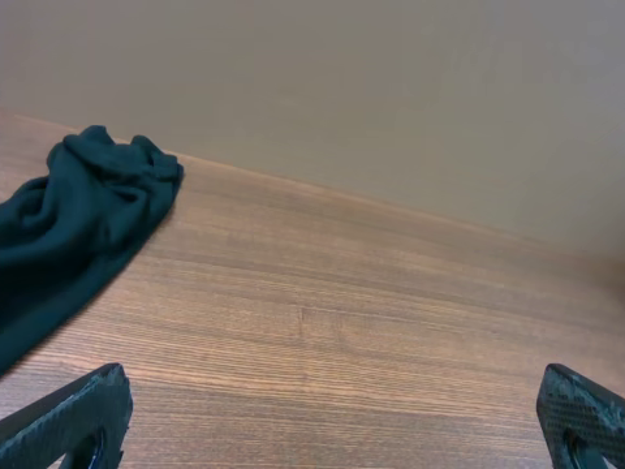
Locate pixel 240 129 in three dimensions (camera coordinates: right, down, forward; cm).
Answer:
(-9.7, -14.3, 58.3)

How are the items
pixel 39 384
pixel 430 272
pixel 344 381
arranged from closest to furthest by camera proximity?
pixel 39 384, pixel 344 381, pixel 430 272

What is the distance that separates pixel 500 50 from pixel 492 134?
4.66 inches

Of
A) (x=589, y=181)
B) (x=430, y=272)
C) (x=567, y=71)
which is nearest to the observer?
(x=430, y=272)

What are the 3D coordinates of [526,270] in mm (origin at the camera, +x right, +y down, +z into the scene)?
(317, 53, 605)

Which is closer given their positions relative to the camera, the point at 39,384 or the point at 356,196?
the point at 39,384

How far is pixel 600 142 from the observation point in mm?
619

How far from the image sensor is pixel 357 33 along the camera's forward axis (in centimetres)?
51.9

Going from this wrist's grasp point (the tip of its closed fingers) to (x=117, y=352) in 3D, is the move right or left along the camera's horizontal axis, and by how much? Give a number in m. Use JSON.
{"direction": "left", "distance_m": 0.138}

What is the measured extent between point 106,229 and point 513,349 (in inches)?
16.06

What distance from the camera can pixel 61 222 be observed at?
33.5cm

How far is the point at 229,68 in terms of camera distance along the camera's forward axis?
0.537m

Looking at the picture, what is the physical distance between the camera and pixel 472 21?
0.516 metres

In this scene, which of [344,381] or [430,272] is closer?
[344,381]

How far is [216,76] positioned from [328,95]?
0.145 metres

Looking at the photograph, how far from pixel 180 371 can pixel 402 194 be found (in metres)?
0.454

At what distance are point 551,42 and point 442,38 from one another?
0.149m

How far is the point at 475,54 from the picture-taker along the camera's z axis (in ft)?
1.767

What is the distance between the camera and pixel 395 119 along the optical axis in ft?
1.915

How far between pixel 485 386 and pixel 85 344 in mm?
324

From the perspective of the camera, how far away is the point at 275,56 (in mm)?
532

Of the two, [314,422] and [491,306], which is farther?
[491,306]

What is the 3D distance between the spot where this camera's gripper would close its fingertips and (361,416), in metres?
0.236

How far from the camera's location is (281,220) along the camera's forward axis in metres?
0.518

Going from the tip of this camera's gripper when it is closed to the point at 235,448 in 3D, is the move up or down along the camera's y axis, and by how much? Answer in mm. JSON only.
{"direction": "down", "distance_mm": 97}

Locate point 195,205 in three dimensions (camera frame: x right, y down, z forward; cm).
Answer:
(-13.3, -3.3, 49.4)

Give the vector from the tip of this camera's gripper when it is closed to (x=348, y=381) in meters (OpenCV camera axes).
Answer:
(0.024, 0.082, 0.237)
